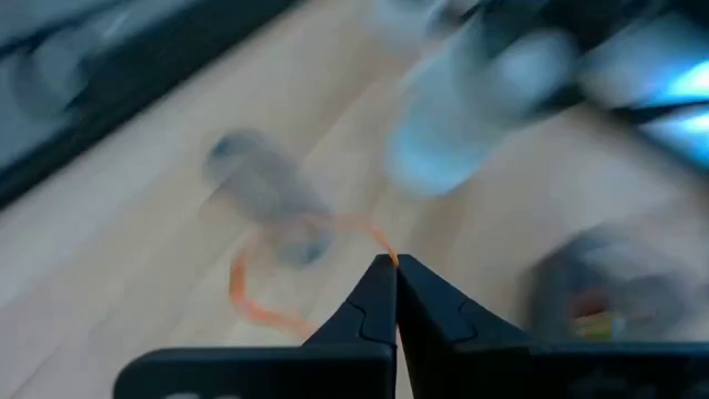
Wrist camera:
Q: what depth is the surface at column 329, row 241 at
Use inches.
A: It's about 13.0 in away.
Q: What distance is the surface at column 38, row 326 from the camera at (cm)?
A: 24.6 cm, roughly.
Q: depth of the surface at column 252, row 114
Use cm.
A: Maybe 37.0 cm.
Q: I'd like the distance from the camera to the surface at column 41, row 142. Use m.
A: 0.291 m, roughly.
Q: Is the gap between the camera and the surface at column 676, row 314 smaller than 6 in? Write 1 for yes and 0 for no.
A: 0
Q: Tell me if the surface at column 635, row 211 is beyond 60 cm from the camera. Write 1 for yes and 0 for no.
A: 0
